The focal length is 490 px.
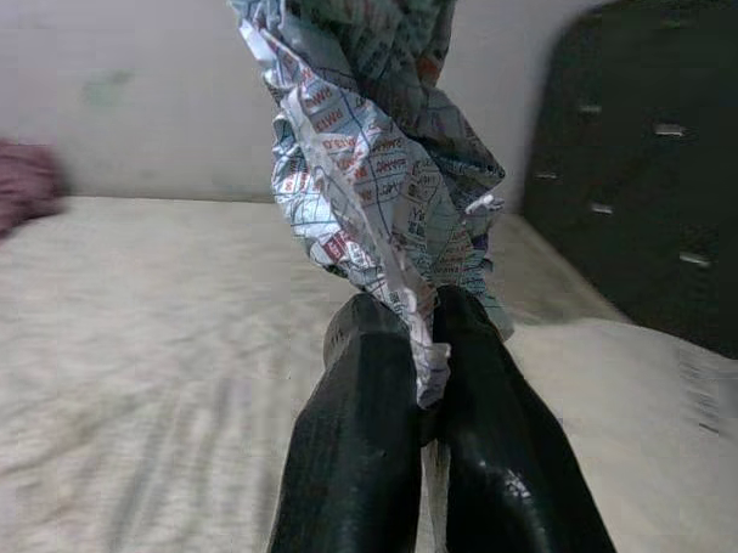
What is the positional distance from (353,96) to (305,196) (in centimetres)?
2.4

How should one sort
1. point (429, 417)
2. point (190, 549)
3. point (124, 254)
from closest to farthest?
point (429, 417) → point (190, 549) → point (124, 254)

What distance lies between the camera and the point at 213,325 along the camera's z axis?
0.82 metres

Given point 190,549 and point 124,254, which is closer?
point 190,549

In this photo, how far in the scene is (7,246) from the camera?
3.334 ft

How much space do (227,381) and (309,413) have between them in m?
0.69

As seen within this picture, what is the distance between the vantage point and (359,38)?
0.292 feet

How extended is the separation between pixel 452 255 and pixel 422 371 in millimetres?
49

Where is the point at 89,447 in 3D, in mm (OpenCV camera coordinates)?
(-332, 204, 586)

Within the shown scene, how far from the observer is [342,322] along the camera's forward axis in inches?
3.20

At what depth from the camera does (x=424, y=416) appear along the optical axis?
6.4cm

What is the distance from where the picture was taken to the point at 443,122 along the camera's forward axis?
0.11m

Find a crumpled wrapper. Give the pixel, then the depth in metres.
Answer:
(375,173), 0.082 metres

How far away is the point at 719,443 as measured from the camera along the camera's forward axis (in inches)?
17.22

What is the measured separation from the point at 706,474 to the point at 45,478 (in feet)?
2.14

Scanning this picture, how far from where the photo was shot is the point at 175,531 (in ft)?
1.64

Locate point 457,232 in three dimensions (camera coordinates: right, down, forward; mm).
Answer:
(19, -9, 105)

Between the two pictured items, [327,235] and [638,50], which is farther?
[638,50]
